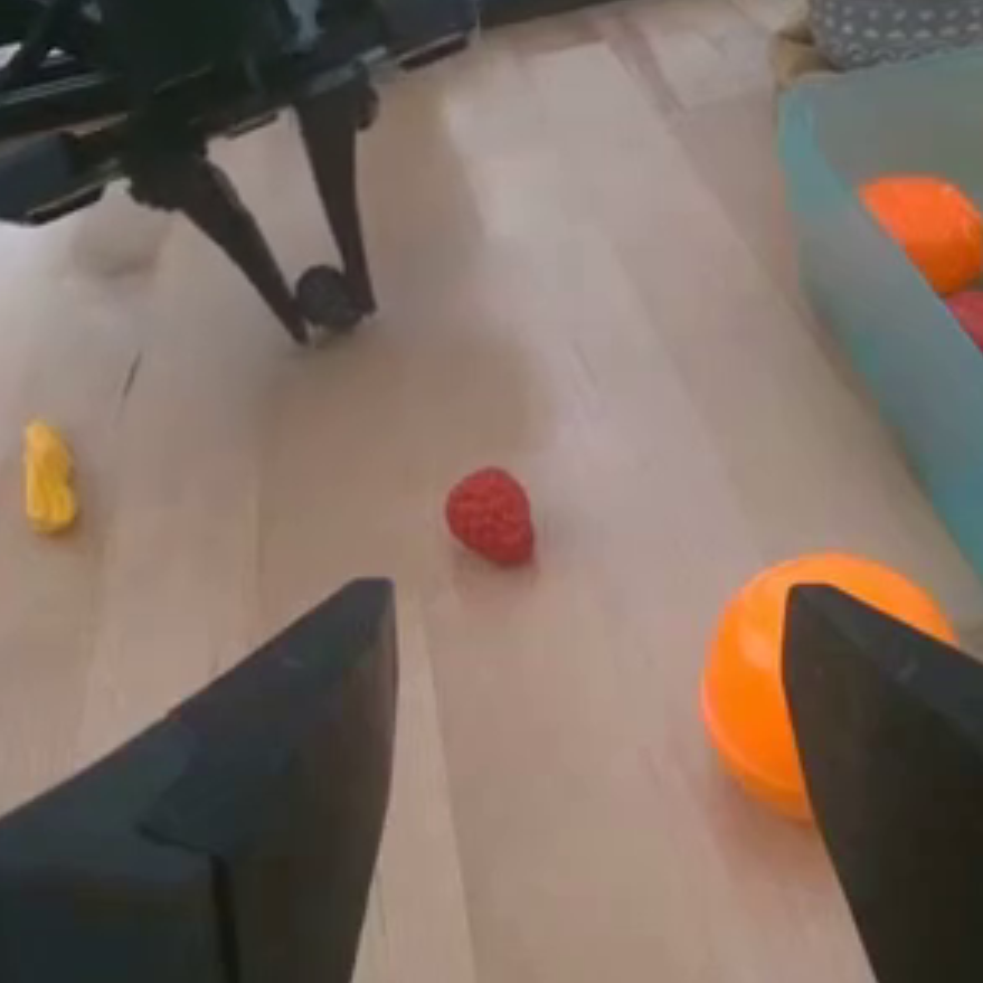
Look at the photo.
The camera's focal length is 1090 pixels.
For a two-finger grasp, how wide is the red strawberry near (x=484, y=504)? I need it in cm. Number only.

2.4

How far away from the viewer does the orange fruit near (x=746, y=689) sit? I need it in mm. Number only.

227

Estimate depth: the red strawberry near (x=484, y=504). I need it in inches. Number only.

12.0

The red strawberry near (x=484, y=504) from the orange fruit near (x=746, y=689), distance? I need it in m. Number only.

0.101

